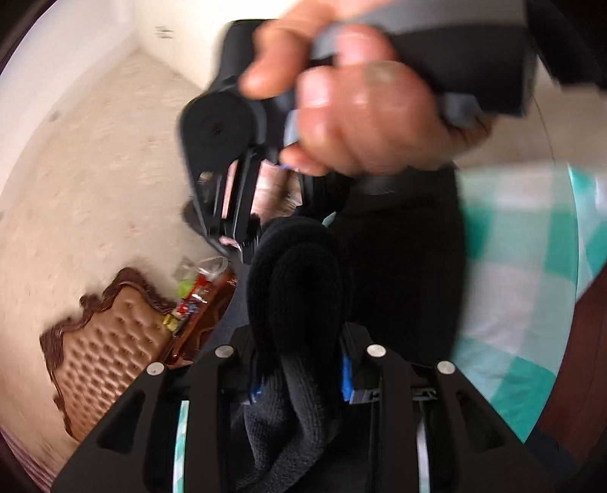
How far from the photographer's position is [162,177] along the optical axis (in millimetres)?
1348

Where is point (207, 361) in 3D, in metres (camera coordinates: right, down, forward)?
(-0.032, 0.039, 0.069)

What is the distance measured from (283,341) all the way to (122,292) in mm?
1630

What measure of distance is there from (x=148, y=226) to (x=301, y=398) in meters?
1.63

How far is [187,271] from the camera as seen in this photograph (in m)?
1.44

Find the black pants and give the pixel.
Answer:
[398, 273]

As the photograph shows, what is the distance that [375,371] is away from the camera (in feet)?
0.23

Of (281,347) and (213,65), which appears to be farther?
(213,65)

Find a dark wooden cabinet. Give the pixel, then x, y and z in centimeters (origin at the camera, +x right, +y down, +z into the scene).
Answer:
(205,315), at (-48.9, 33.3, 107.8)

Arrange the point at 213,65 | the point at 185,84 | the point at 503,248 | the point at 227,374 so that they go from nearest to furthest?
the point at 227,374 → the point at 503,248 → the point at 213,65 → the point at 185,84

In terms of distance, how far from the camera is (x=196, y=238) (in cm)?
146.1

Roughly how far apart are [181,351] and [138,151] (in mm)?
1363

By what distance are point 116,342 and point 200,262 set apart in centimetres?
88.7

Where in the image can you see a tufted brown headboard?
(110, 341)

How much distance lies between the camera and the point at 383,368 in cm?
6.6

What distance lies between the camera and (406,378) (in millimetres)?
61

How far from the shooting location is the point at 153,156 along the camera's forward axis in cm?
130.8

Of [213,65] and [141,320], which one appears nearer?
[213,65]

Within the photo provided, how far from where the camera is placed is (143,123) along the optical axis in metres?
1.25

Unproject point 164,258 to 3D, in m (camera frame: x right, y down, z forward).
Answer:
(-0.922, 0.059, 1.376)
